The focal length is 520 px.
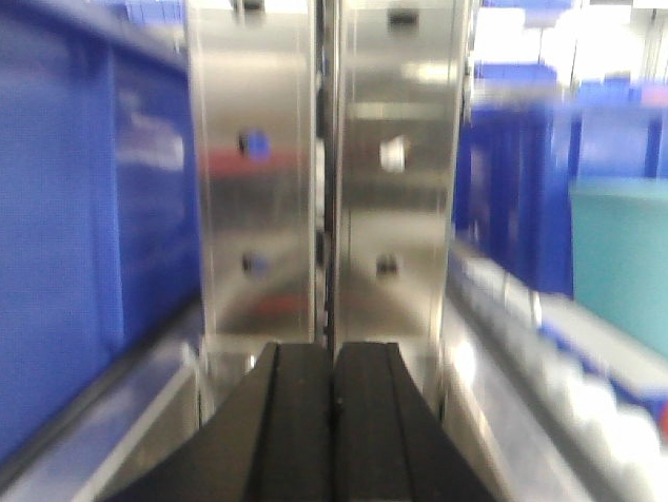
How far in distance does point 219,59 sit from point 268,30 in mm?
24

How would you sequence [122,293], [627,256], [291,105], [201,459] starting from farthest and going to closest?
[627,256] → [122,293] → [291,105] → [201,459]

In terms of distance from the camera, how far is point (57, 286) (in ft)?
0.734

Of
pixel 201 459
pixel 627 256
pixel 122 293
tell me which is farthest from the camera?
pixel 627 256

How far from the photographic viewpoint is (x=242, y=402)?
0.085 metres

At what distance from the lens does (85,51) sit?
222 mm

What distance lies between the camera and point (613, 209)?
1.327 ft

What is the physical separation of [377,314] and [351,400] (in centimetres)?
16.0

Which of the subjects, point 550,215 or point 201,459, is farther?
point 550,215

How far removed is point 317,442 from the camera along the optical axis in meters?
0.077

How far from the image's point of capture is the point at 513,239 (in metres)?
0.532

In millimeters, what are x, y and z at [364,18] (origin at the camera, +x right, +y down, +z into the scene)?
(11, -89, 196)

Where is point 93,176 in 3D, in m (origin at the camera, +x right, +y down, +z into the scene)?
(-0.111, -0.034, 0.238)

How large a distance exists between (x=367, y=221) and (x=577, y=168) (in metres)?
0.303

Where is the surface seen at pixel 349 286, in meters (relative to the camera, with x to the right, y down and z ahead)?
(0.007, 0.016, 0.235)

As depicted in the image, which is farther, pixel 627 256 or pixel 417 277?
pixel 627 256

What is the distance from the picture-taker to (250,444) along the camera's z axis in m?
0.073

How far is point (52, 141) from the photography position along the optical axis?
21.2 cm

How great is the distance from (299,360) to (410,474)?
0.112ft

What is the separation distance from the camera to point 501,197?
549 millimetres

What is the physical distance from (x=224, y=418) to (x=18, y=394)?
0.562 ft

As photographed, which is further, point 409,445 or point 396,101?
point 396,101

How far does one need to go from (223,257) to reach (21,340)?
0.087 meters
